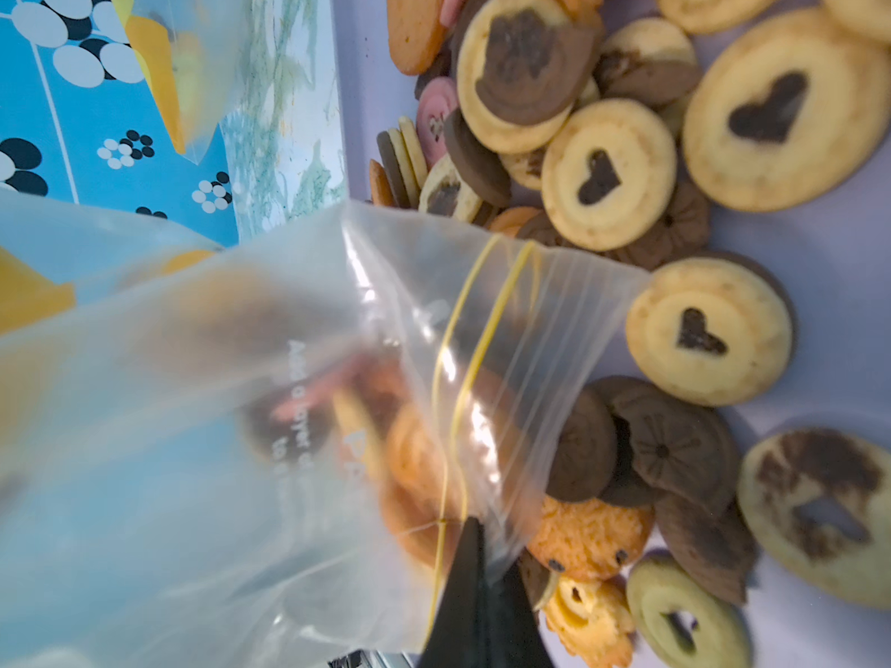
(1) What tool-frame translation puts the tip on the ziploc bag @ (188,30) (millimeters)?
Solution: 250 to the left, 154 up, 334 forward
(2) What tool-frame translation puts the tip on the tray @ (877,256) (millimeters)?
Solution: 71 to the right, 68 up, 2 forward
